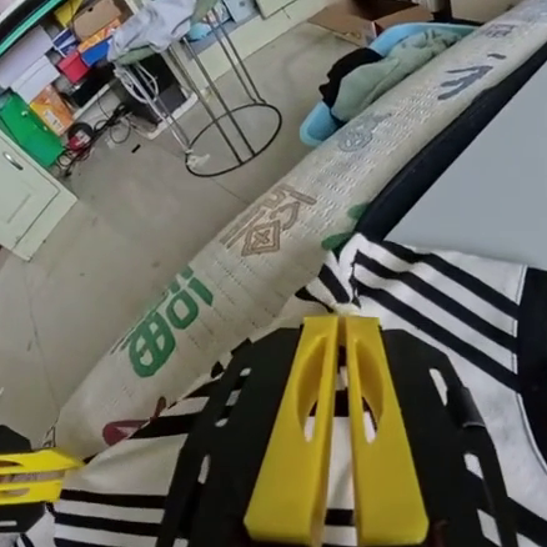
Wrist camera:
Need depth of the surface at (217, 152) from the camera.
1335 millimetres
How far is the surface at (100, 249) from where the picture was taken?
1375 millimetres
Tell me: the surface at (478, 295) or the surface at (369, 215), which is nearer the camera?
The surface at (478, 295)
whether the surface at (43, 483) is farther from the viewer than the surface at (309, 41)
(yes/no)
No
